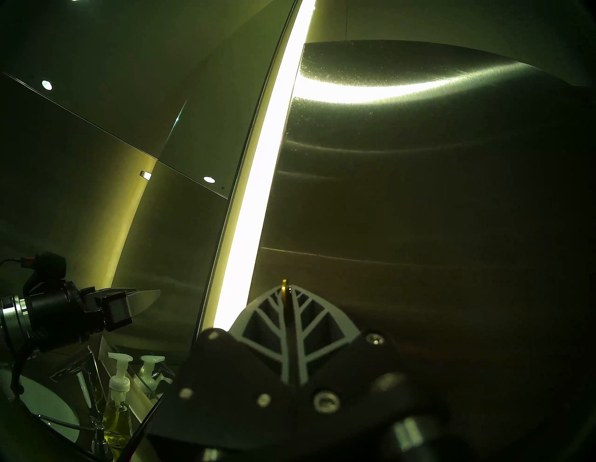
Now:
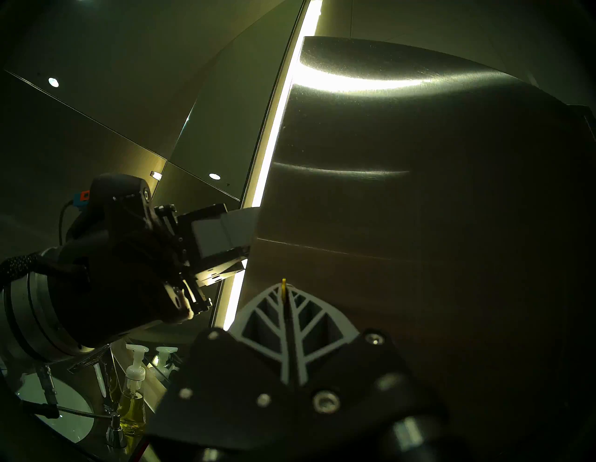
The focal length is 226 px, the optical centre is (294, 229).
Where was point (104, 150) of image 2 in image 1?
[93, 149]
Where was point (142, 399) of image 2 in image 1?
[127, 410]
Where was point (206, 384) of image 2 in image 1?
on the gripper
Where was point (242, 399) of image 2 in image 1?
on the gripper
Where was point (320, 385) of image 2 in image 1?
on the gripper
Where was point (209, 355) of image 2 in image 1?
on the gripper
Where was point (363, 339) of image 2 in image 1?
on the gripper
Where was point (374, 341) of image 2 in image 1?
on the gripper
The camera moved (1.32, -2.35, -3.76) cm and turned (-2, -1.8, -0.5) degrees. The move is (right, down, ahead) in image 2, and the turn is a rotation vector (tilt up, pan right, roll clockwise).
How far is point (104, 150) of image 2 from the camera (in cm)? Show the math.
Match in image 1: (93, 149)
Lens distortion: too large to triangulate
Depth by eye ≈ 84.2 cm
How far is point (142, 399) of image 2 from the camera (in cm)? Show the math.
Match in image 1: (127, 410)
Lens distortion: too large to triangulate
Depth by eye ≈ 40.8 cm
